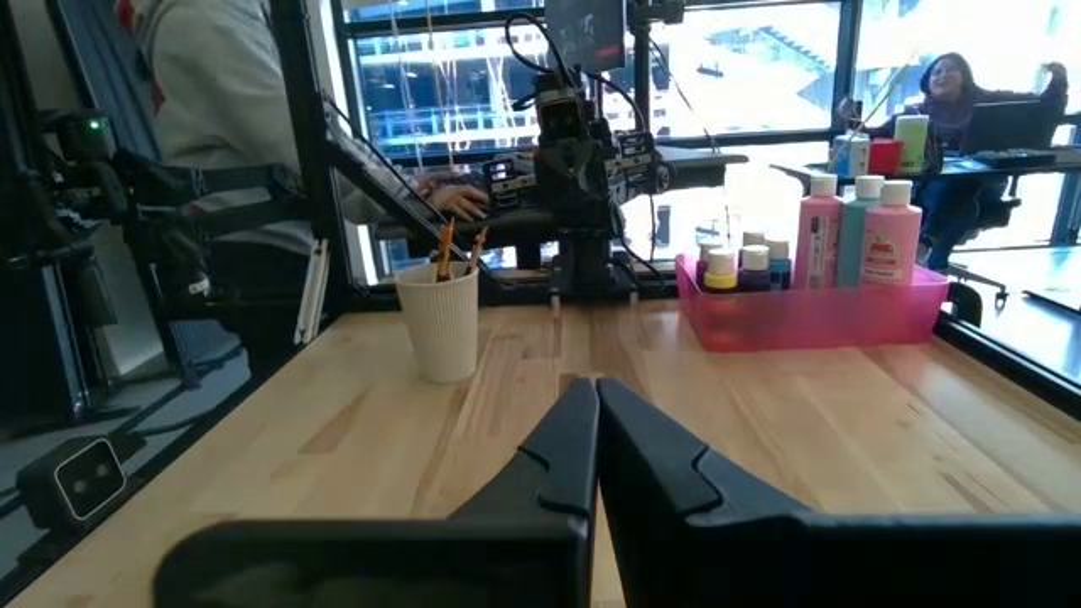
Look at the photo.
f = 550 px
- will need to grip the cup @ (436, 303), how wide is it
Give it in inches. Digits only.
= 2.7
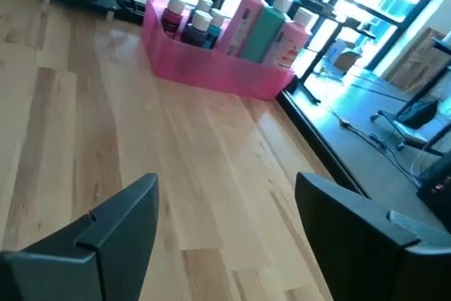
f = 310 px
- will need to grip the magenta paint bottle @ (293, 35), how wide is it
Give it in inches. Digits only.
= 1.8
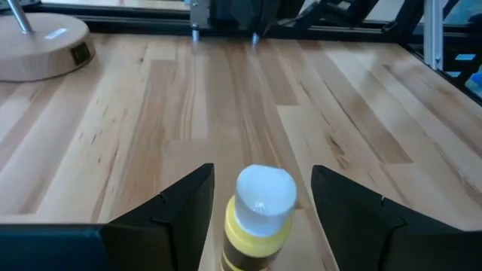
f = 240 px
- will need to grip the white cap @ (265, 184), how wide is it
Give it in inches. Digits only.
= 1.0
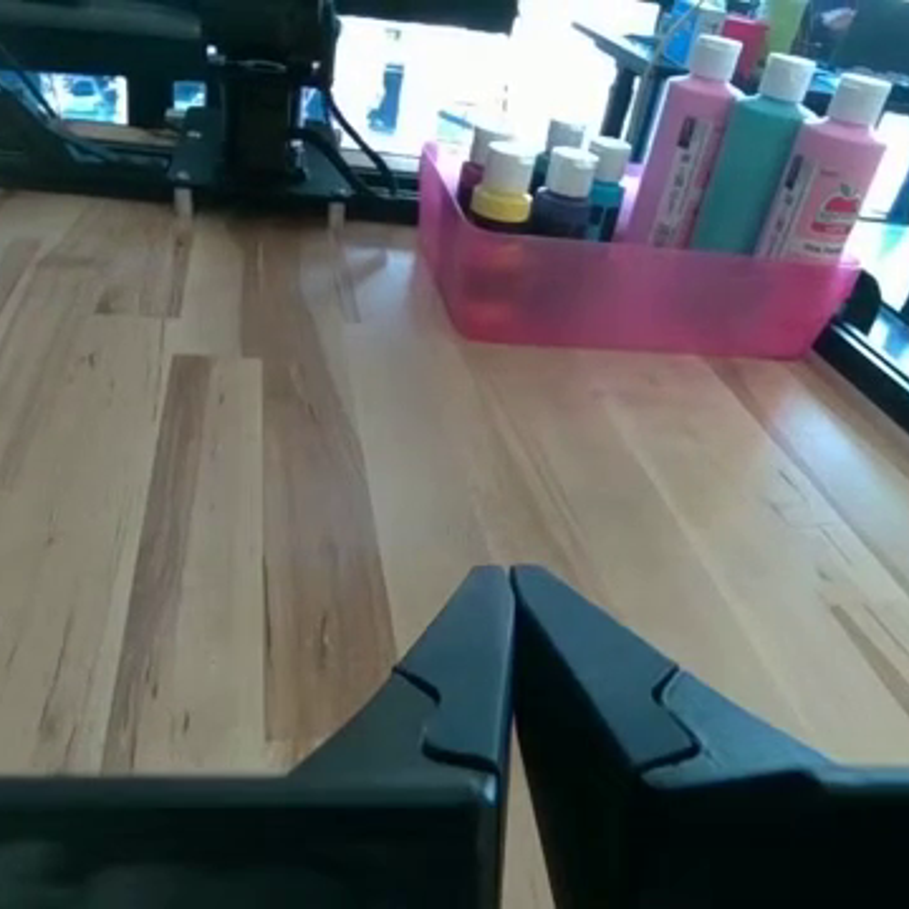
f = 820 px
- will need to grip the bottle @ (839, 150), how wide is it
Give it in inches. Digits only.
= 1.9
